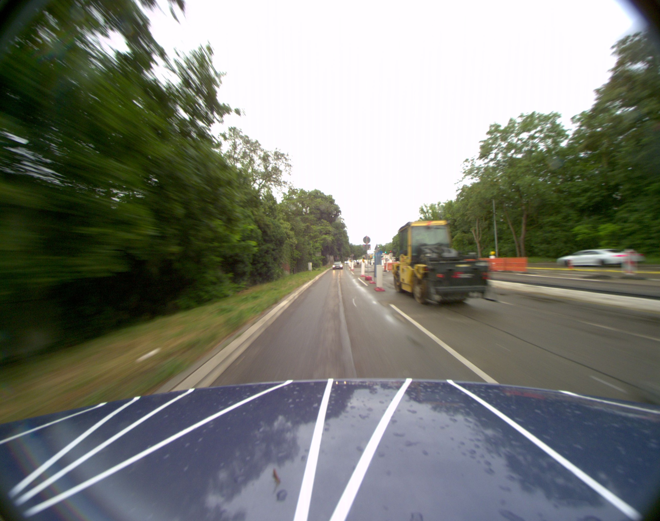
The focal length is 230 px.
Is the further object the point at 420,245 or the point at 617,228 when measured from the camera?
the point at 617,228

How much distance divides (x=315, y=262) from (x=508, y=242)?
3175 centimetres

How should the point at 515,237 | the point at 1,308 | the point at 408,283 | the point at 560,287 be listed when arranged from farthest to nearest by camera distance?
the point at 515,237
the point at 560,287
the point at 408,283
the point at 1,308

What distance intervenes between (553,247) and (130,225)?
3521cm

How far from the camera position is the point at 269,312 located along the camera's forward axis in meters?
7.23

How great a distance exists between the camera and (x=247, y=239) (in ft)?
41.5

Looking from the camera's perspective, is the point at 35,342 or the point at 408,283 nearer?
the point at 35,342

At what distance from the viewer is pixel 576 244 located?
24711 millimetres

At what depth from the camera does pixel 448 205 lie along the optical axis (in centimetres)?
6028

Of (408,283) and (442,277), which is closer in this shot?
(442,277)

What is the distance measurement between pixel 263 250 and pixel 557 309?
48.5 ft

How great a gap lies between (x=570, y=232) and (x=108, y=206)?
3580cm

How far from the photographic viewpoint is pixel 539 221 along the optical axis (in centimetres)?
3227

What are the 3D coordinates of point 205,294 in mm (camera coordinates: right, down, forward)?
(-5476, 1385, 10068)

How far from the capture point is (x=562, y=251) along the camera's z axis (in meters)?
25.9

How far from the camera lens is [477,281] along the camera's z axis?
6398mm

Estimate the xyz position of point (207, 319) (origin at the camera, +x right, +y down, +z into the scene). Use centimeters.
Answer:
(-357, 163, 669)

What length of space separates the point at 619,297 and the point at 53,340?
16.3 m

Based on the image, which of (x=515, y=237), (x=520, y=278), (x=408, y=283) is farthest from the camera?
(x=515, y=237)

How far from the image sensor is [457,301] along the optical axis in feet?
24.0

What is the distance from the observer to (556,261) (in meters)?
25.3

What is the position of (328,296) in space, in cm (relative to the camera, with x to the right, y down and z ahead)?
(-13, 155, 1077)

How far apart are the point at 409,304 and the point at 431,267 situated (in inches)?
76.1
